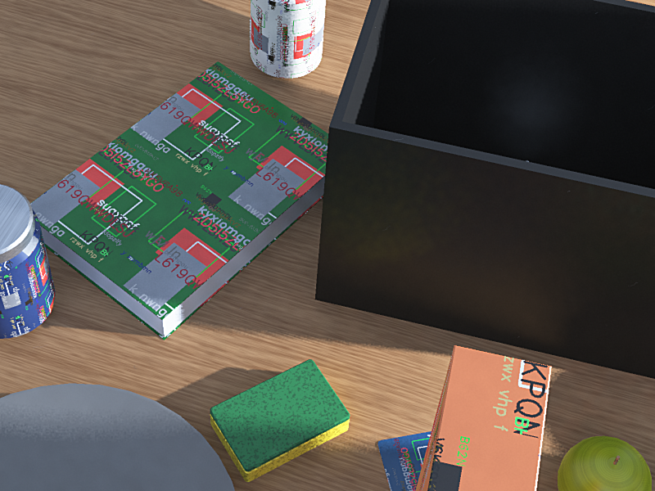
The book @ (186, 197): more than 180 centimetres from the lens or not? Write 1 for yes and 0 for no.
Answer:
0
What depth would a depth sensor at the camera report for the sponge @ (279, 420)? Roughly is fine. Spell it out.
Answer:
Ninety-one centimetres
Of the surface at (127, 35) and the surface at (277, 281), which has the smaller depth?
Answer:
The surface at (277, 281)
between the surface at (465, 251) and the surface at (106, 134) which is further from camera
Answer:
The surface at (106, 134)
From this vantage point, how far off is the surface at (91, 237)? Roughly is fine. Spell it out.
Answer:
One hundred centimetres
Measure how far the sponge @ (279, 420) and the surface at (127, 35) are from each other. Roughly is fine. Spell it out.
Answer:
Forty-eight centimetres
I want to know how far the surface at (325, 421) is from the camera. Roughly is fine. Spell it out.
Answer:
Ninety-one centimetres
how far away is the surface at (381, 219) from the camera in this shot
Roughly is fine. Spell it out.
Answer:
Ninety centimetres
